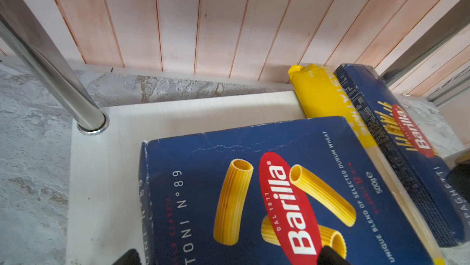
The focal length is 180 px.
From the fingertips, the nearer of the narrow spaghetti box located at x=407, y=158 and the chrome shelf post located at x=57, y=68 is the chrome shelf post.
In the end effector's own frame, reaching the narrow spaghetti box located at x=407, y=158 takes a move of 24cm right, 3cm down and 15cm forward.
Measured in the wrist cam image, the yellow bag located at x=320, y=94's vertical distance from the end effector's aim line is 4cm up.
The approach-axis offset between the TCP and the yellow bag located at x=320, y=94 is 22cm.
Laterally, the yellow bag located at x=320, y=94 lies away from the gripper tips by 14cm right.
